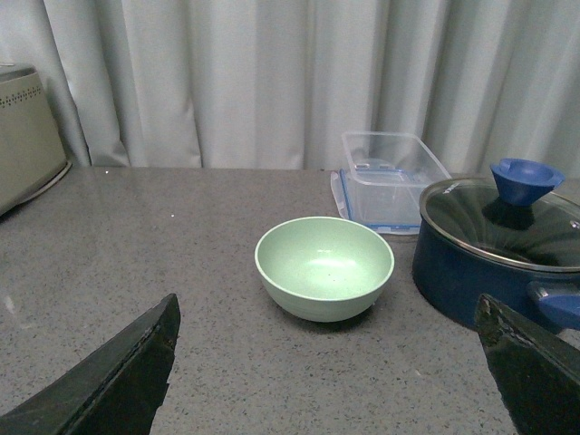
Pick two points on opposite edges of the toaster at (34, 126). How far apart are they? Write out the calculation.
Physical size ~ 20.6 cm
Edges: (34, 68), (34, 195)
Size in pixels = 195 - 68 = 127 px
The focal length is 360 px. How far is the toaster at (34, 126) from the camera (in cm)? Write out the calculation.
Distance from the camera = focal length * physical size / size in pixels = 360 * 20.6 / 127 = 58.4 cm
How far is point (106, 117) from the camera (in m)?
0.643
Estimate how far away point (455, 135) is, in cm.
67.9
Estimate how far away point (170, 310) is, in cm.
9.4
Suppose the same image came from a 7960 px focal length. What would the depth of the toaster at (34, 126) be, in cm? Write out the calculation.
Distance from the camera = focal length * physical size / size in pixels = 7960 * 20.6 / 127 = 1291.1 cm
